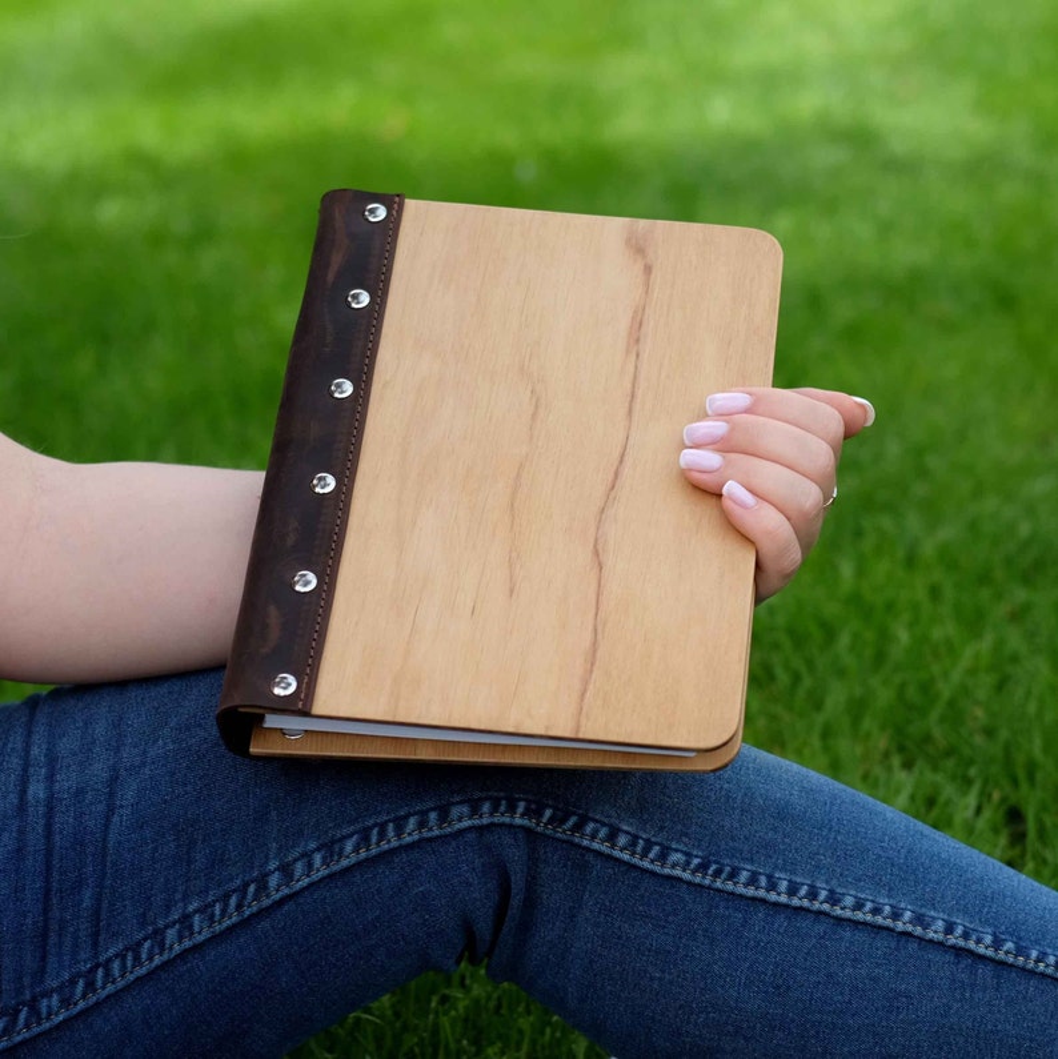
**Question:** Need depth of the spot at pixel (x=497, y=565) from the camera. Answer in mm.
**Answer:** 773 mm.

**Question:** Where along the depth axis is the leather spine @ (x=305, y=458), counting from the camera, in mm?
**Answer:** 804 mm.

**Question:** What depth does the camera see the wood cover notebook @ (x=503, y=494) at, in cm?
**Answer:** 78.7 cm.

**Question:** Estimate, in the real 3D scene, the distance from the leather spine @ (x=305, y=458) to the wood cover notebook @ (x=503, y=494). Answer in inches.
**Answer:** 3.1 in.

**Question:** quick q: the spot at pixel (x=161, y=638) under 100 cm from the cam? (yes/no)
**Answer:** Yes.

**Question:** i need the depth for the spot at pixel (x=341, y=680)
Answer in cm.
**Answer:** 75.5 cm.

